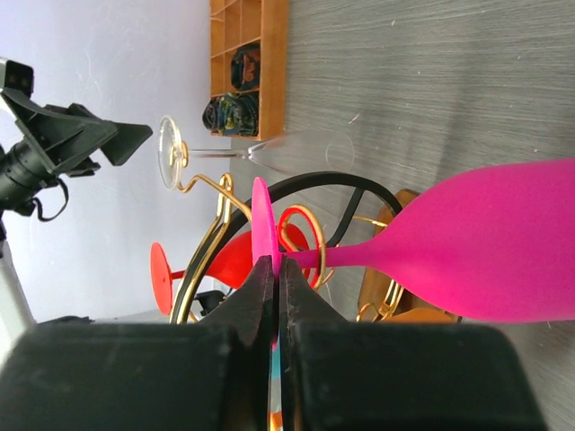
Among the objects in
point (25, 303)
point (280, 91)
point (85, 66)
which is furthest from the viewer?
point (85, 66)

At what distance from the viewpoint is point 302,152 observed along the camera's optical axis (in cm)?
60.5

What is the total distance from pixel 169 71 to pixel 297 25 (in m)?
0.353

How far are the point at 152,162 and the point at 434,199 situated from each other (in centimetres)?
79.9

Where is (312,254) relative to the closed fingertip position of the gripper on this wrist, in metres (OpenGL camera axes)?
(0.015, 0.002, -0.007)

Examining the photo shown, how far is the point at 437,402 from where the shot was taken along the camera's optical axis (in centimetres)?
3.0

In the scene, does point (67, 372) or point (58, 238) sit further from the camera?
point (58, 238)

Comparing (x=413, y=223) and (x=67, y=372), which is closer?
(x=67, y=372)

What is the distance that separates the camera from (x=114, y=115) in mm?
771

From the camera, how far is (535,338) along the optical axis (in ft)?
1.030

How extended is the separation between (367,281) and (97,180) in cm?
65.5

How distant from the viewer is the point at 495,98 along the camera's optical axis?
0.324 metres

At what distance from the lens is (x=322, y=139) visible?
1.818 feet

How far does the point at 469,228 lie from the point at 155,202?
0.846 meters

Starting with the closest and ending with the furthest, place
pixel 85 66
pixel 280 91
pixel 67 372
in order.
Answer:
pixel 67 372 < pixel 280 91 < pixel 85 66

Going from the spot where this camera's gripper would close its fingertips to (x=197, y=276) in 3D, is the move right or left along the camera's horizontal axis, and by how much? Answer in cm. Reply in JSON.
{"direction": "left", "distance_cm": 6.0}

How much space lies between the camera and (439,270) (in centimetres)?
14.9

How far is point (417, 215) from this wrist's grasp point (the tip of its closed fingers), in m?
0.068

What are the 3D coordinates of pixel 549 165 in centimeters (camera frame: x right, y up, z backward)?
(12.6, 2.6, -16.5)

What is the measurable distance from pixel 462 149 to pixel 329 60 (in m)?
0.259

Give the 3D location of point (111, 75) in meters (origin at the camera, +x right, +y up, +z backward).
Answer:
(-0.362, 0.305, -0.741)

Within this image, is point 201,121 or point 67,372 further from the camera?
point 201,121

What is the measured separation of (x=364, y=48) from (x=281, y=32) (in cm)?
20.4

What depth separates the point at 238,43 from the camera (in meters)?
0.735

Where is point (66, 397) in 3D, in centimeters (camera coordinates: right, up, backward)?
(-1.9, -1.6, -3.0)

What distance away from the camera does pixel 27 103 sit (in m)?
0.378

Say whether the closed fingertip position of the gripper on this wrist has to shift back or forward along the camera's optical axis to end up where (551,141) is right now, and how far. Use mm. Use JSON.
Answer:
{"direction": "forward", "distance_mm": 140}
